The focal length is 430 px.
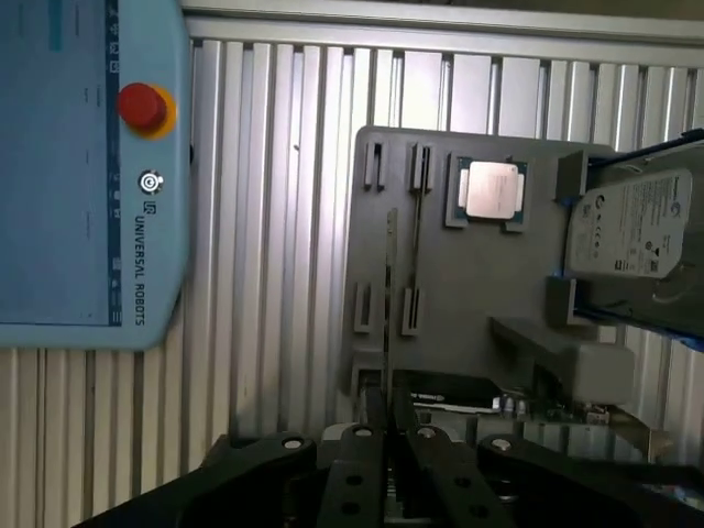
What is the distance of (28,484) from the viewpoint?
0.357 m

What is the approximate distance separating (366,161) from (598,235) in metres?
0.173

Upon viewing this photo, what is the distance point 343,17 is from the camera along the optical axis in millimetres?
341

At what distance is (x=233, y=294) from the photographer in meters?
0.353

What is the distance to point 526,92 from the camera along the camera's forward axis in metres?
0.346

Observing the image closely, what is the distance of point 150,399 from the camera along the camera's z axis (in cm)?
35.3

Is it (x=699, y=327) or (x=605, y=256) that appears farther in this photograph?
(x=605, y=256)

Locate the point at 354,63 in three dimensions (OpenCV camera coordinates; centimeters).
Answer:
(0.3, -16.6, 34.7)

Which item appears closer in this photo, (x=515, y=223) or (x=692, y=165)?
(x=692, y=165)

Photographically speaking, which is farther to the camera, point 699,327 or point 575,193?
point 575,193

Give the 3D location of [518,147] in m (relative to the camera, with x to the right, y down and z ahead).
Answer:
(0.132, -0.096, 0.341)

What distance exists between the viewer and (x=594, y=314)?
301mm

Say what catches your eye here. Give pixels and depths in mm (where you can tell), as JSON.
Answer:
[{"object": "ram", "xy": [388, 298]}, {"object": "hard drive", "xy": [634, 227], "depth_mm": 261}, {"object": "grey holder tray", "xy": [462, 285], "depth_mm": 345}, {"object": "desk", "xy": [275, 220], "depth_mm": 351}, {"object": "processor chip", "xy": [491, 191], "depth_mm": 328}]

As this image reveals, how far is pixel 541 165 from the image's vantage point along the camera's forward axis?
341 millimetres

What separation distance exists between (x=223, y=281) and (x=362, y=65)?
207 millimetres

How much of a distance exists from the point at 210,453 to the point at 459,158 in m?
0.296

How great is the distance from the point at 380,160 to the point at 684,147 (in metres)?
0.188

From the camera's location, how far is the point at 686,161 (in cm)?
22.6
